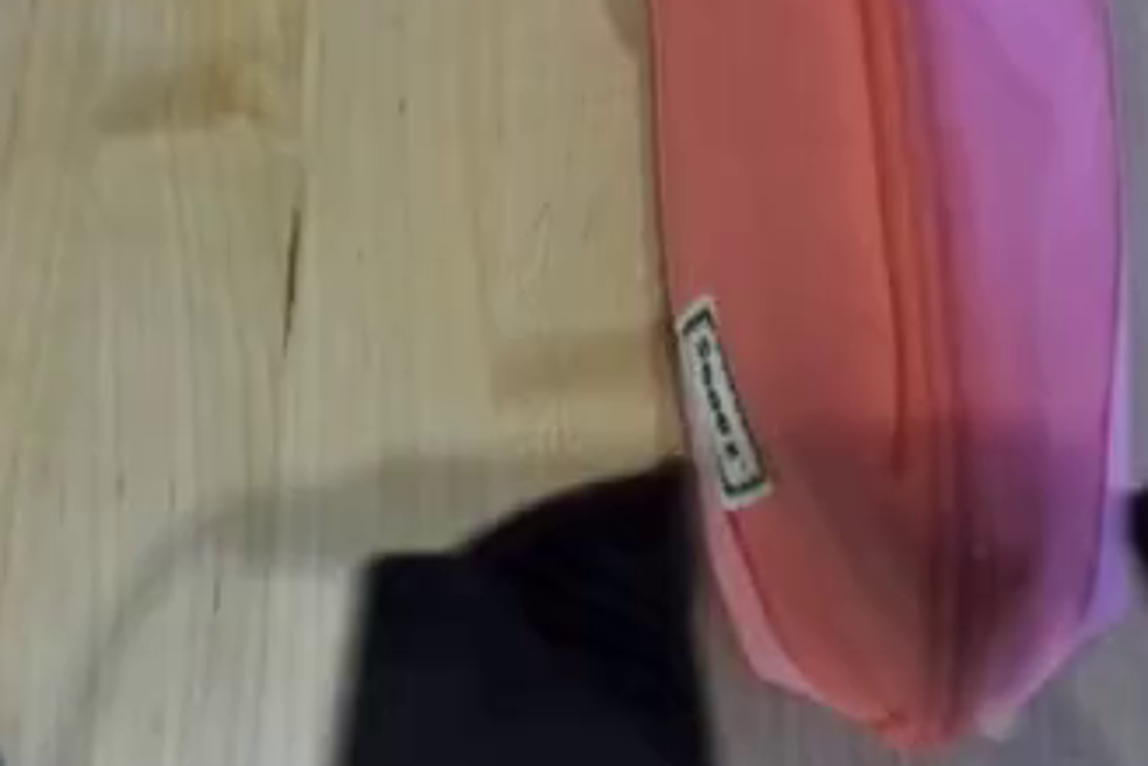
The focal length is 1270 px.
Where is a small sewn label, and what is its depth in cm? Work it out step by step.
Location: (712, 393)
Edge pixels: (686, 311), (747, 504)
Size in the image = sqrt((747 - 686)^2 + (504 - 311)^2) = 202 px
Physical size ≈ 3.8 cm
Depth = focal length * physical size / size in the image = 1270 * 3.8 / 202 = 23.9 cm
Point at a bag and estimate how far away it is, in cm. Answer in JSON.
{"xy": [883, 33], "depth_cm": 18.9}
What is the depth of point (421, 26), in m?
0.289
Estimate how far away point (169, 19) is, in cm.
29.1
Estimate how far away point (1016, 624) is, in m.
0.194
